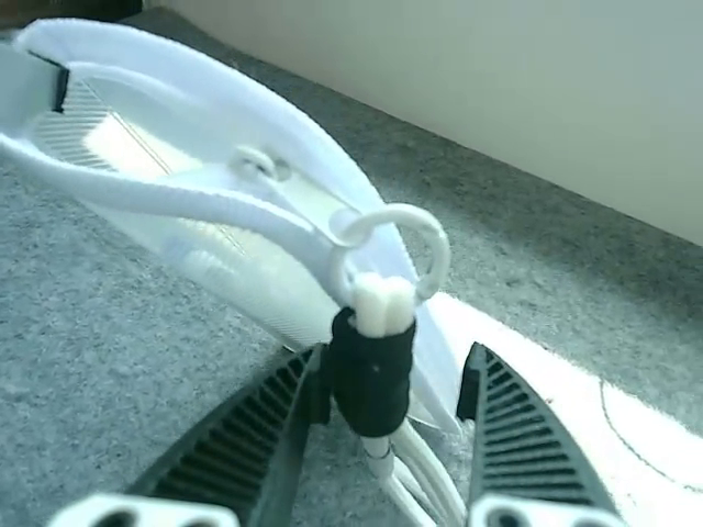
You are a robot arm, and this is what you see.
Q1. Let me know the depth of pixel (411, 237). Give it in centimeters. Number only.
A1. 37.5

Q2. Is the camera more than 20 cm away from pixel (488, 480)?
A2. nope

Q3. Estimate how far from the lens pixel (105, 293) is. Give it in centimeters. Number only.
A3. 31.8

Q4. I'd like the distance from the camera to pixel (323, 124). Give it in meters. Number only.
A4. 0.481

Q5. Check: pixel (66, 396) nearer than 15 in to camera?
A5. yep

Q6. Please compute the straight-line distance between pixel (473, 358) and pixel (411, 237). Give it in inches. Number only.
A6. 10.1

